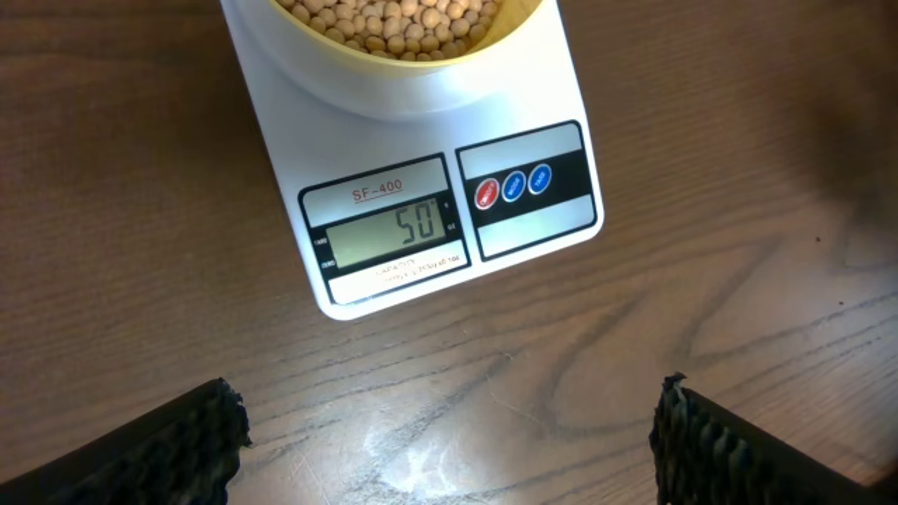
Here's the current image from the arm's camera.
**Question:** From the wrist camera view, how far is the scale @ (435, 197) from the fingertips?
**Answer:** 0.131 m.

